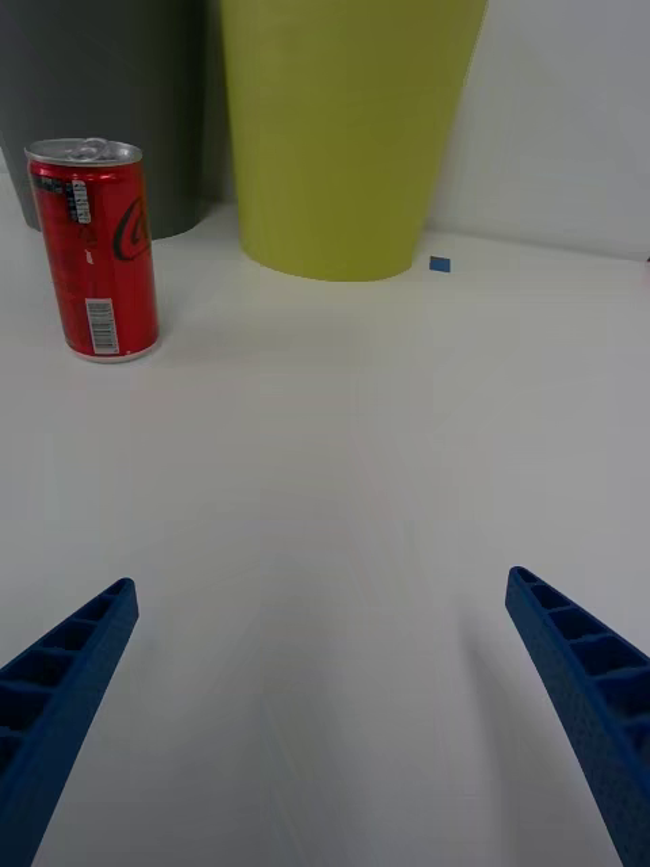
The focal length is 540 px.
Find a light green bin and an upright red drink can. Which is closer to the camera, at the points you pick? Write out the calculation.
Light green bin: pixel (345, 128), depth ~ 35.2 cm
Upright red drink can: pixel (96, 252), depth ~ 25.5 cm
Comparison: 25.5 < 35.2
Closer to the camera: upright red drink can
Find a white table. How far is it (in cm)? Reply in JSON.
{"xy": [337, 488], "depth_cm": 23.9}
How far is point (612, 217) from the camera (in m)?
0.533
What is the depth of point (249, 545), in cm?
20.8
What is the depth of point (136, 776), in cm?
14.1
